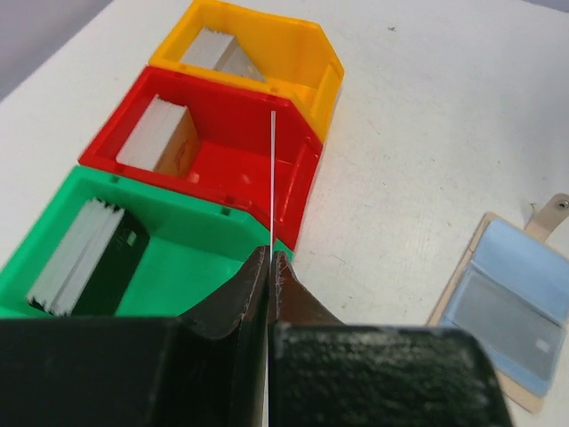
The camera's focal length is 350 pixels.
What depth would a depth sensor at the camera report for the spot at pixel (x=460, y=31)? Report lengths in mm. Roughly is fine.
Answer: 516
Would you say the spot at pixel (x=48, y=216) or the spot at pixel (x=35, y=352) is farther from the camera?
Answer: spot at pixel (x=48, y=216)
How far is the spot at pixel (x=437, y=87) from where the picture was taken? Report lengths in mm. Roughly is fine.
Answer: 455
From where the camera sits, does the spot at pixel (x=475, y=218) lie nearer than the spot at pixel (x=399, y=69)? Return a boolean.
Answer: True
Please verify whether the lens is less than 1000 millimetres from the spot at pixel (x=116, y=52). Return a boolean.
Answer: True
